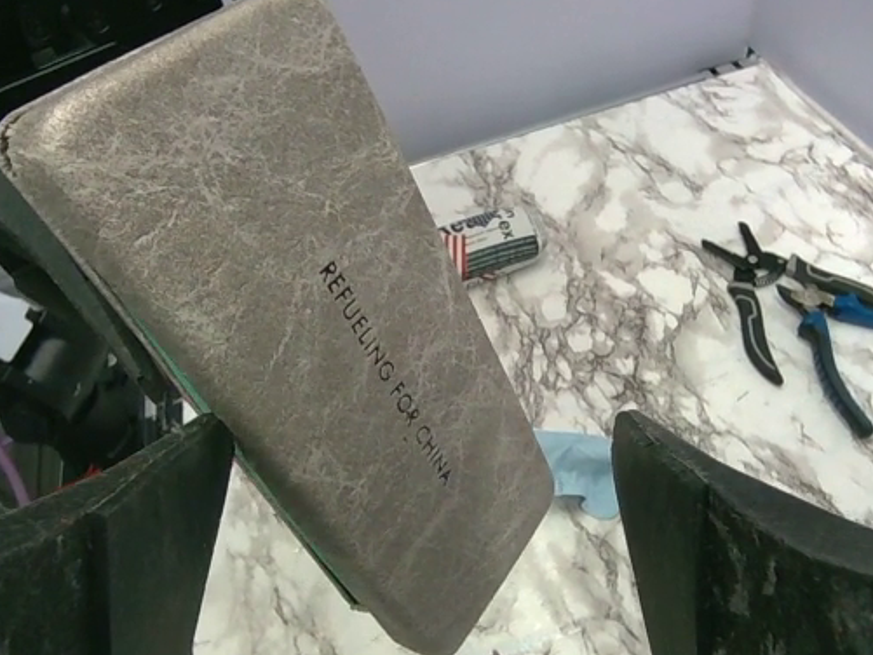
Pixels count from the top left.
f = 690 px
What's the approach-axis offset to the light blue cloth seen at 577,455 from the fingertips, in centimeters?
It's 18.2 centimeters.

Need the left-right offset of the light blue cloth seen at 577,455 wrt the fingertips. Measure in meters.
0.097 meters to the right to line up with the light blue cloth seen at 577,455.

